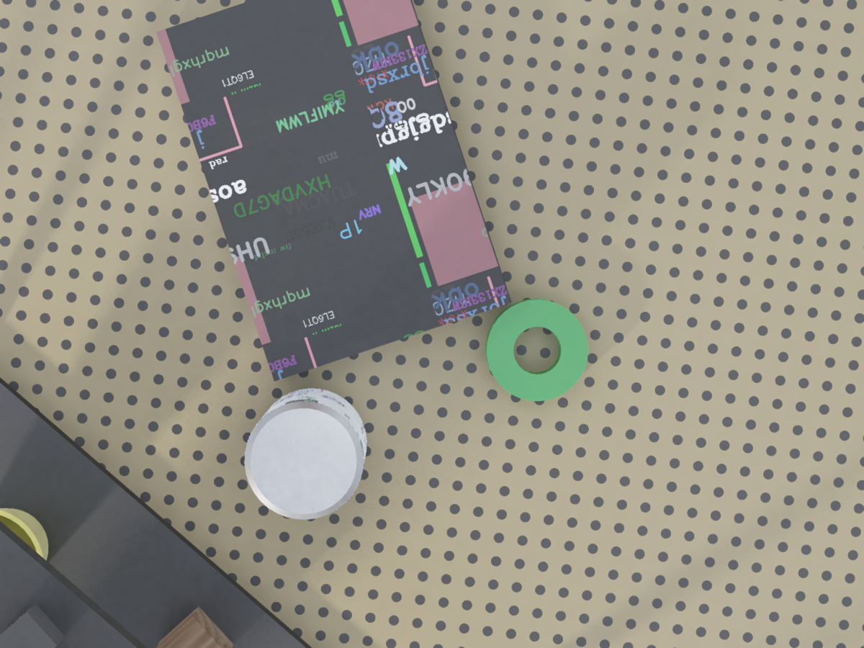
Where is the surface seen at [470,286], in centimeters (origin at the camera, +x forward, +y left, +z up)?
(125.0, -2.5, 2.4)

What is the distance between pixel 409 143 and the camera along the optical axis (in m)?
1.245

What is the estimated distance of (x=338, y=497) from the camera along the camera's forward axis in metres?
1.178

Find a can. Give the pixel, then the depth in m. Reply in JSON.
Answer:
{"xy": [306, 454], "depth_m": 1.176}

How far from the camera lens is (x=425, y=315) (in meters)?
1.250

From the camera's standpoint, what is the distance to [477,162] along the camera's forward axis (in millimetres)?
1280

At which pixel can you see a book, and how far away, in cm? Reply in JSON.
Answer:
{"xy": [333, 174], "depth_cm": 124.5}

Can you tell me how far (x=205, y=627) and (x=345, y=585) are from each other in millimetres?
102

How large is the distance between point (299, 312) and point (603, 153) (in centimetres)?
23.2

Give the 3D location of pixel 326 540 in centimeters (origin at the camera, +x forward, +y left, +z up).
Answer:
(129.0, 7.2, -14.7)

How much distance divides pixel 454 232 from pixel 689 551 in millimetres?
273

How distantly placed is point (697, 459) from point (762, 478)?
0.152ft

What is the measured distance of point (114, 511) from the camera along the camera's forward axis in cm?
127.3

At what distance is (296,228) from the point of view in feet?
4.090

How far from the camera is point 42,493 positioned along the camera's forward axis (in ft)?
4.171

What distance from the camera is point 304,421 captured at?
3.857 feet
